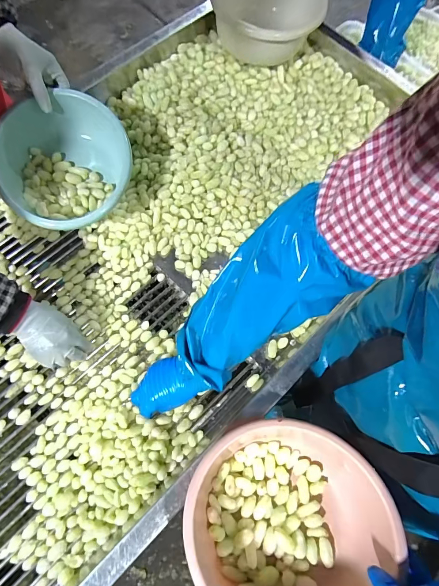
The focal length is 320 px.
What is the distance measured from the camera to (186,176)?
68.5 cm

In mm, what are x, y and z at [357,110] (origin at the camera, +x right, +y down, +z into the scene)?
(308, -414, 813)

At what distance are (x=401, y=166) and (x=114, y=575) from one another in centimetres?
53.0

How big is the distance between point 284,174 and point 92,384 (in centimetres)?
59.4

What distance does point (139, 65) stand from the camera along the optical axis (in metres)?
0.740

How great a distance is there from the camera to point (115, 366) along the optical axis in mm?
561

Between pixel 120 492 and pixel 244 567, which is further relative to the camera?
pixel 120 492

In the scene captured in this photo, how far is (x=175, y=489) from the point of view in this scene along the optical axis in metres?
0.418

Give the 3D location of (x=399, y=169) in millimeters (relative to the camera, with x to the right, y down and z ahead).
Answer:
(123, -84, 246)

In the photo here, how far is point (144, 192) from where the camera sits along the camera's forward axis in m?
0.688

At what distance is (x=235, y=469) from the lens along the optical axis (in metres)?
0.449

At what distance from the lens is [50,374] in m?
0.537

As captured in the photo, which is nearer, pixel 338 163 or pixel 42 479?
pixel 338 163

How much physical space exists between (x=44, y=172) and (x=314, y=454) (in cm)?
67.2

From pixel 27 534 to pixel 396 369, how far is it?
574 mm

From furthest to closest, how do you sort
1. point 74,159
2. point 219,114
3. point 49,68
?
point 219,114 > point 74,159 > point 49,68

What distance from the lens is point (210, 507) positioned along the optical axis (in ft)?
1.354

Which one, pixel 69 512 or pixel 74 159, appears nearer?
pixel 69 512

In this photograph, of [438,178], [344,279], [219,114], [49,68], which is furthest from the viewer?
[219,114]

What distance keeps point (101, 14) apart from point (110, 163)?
2134 millimetres

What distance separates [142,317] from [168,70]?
56.5cm

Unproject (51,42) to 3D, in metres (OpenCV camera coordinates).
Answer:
(-1.084, -1.582, 2.063)

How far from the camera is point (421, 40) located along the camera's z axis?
1.588m
